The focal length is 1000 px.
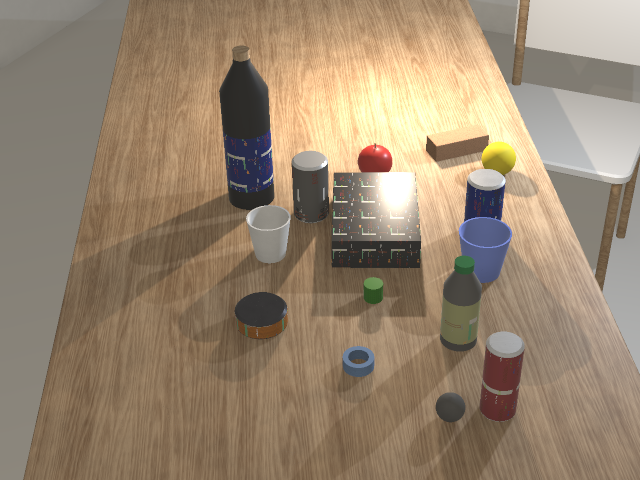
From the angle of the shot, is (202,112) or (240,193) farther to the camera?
(202,112)

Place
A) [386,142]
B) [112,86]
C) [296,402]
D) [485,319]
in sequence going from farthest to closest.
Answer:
[112,86] > [386,142] > [485,319] > [296,402]

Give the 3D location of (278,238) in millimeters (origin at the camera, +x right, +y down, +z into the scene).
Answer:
(-72, -3, 1732)

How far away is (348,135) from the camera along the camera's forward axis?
6.951 feet

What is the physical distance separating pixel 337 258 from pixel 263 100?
31.3 centimetres

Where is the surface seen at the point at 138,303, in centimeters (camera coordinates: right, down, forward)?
(-30.5, 10.7, 168.7)

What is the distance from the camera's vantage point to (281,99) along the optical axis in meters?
2.25

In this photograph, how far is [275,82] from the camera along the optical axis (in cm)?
231.9

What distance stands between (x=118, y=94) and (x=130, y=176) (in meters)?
0.36

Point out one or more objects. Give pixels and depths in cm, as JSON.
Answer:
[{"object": "bottle", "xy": [461, 306], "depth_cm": 152.1}]

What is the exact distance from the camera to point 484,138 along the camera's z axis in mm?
2037

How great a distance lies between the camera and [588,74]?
404.1 cm

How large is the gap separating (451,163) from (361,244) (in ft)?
1.28

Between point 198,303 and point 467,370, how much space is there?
1.519 feet

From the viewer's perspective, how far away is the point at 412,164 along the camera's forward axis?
79.57 inches

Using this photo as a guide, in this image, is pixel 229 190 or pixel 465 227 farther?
pixel 229 190

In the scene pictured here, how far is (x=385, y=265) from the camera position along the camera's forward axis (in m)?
1.75

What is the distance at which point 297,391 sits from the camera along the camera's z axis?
4.963 ft
